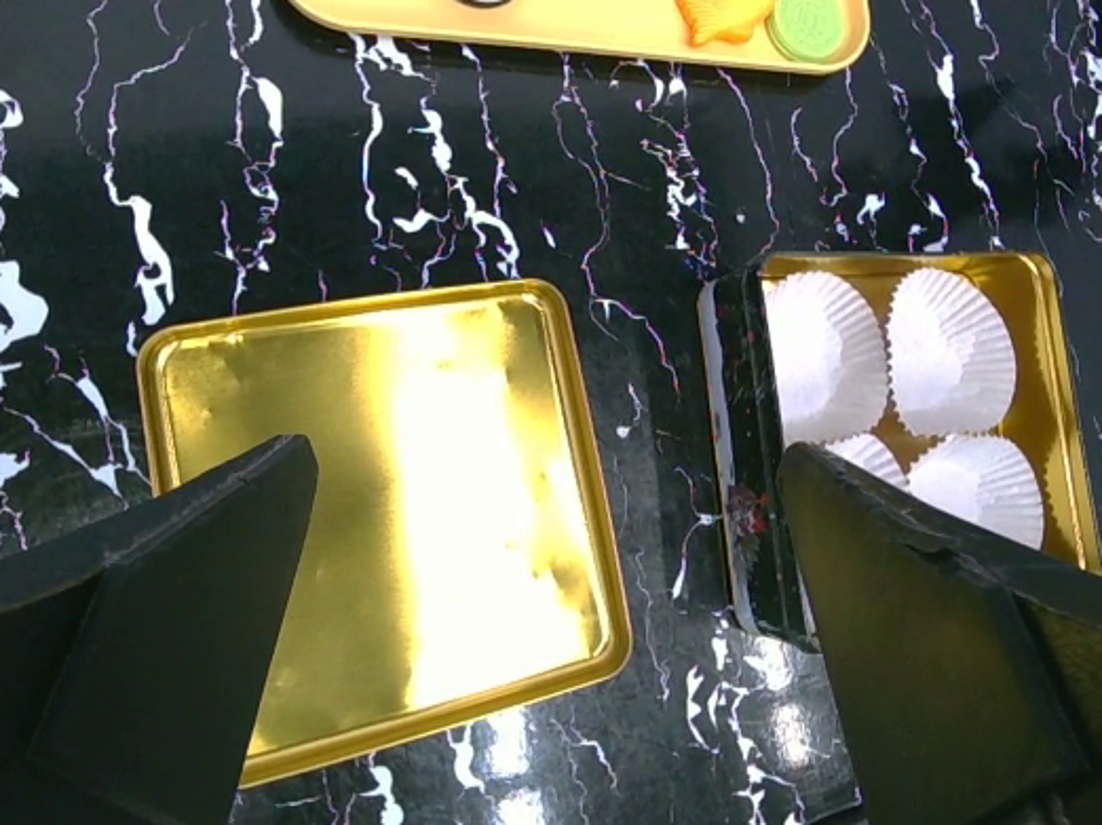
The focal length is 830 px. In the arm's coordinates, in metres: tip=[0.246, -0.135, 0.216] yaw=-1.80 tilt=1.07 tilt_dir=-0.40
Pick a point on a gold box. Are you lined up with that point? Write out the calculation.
Gold box: at (1062, 416)
Where the gripper would land if lowered straight down: (398, 487)
Gap right in the image ~ 0.314 m
Gap up in the image ~ 0.038 m
Image right, in the arm's axes = (cos(yaw), sin(yaw)) = (cos(-1.80), sin(-1.80)) = (-0.227, -0.974)
Image up, in the arm's axes = (-sin(yaw), cos(yaw)) = (0.974, -0.227)
Move = gap right * image right + gap up * image up = 0.314 * (-0.227, -0.974) + 0.038 * (0.974, -0.227) = (-0.034, -0.314) m
New position = tip + move = (0.246, -0.135) + (-0.034, -0.314) = (0.212, -0.449) m
Length of the move = sqrt((-0.034)**2 + (-0.314)**2) = 0.316 m
Lined up (within 0.02 m)? 0.316 >= 0.02, so no
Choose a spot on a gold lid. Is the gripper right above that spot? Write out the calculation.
Gold lid: at (389, 501)
Where the gripper would land if lowered straight down: (398, 487)
Gap right in the image ~ -0.003 m
Gap up in the image ~ -0.006 m
Image right, in the arm's axes = (cos(yaw), sin(yaw)) = (cos(-1.80), sin(-1.80)) = (-0.227, -0.974)
Image up, in the arm's axes = (-sin(yaw), cos(yaw)) = (0.974, -0.227)
Move = gap right * image right + gap up * image up = -0.003 * (-0.227, -0.974) + (-0.006) * (0.974, -0.227) = (-0.005, 0.004) m
New position = tip + move = (0.246, -0.135) + (-0.005, 0.004) = (0.241, -0.131) m
Length of the move = sqrt((-0.005)**2 + 0.004**2) = 0.006 m
Lined up (within 0.02 m)? 0.006 < 0.02, so yes
